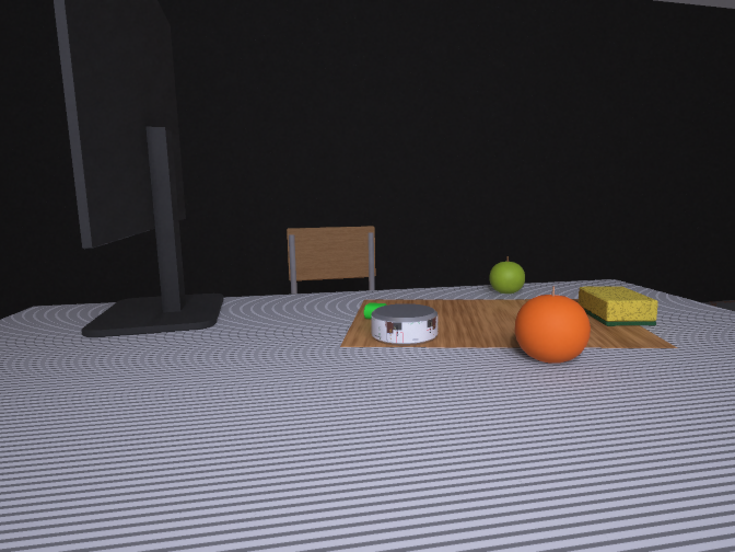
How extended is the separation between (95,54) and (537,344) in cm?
53.3

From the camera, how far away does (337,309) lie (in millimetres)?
789

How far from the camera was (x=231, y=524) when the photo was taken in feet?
0.91

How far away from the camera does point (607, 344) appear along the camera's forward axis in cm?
57.0

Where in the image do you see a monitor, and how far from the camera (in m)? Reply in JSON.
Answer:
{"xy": [128, 152], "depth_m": 0.610}

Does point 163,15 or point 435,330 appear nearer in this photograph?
point 435,330

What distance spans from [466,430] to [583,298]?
17.50 inches

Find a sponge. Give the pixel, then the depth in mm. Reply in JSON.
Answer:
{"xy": [618, 306], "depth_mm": 642}

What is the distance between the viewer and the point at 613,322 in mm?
646

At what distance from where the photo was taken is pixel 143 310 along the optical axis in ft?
2.53

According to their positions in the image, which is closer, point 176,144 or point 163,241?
point 163,241

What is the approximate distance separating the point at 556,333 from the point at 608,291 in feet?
0.92

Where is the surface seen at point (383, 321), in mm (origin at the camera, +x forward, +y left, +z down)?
(589, -21, 55)

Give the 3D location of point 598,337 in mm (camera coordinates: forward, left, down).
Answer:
(597, -293, 78)

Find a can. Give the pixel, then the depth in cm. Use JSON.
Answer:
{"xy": [404, 324], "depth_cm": 57.9}

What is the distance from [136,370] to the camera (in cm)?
53.2

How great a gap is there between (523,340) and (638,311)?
24.5 centimetres

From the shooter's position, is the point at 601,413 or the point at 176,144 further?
the point at 176,144

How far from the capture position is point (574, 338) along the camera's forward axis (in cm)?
48.1

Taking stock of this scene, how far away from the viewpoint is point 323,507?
28.8cm
